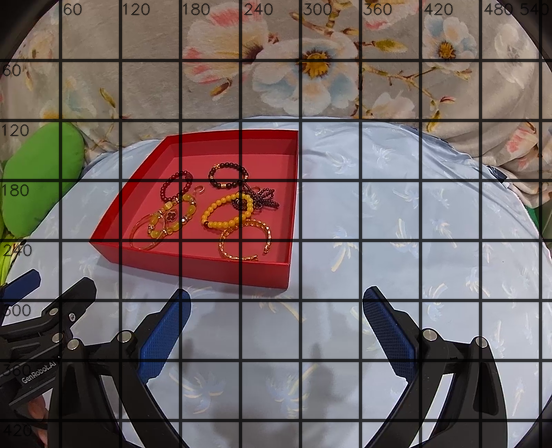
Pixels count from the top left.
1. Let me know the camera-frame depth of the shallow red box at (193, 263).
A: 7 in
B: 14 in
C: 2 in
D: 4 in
A
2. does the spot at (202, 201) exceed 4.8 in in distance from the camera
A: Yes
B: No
A
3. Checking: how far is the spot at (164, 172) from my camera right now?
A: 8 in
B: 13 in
B
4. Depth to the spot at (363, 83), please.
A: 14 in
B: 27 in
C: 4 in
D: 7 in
A
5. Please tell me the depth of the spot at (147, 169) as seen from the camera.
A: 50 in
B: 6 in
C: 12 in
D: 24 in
C
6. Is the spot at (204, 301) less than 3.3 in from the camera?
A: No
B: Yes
A
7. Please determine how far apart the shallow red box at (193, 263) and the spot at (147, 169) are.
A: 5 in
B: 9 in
B
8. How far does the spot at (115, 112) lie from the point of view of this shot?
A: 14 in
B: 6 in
A
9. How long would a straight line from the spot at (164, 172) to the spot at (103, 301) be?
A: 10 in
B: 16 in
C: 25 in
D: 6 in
A
